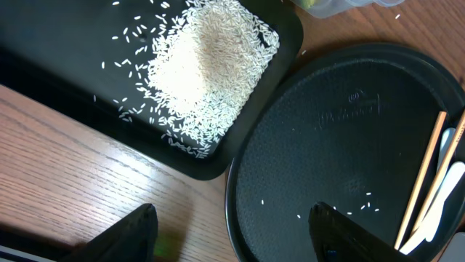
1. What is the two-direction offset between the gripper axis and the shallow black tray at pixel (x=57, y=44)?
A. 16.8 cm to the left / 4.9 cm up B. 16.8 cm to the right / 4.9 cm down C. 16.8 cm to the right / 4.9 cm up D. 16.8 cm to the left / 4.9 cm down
A
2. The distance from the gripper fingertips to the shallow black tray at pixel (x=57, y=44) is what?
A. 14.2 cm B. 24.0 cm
B
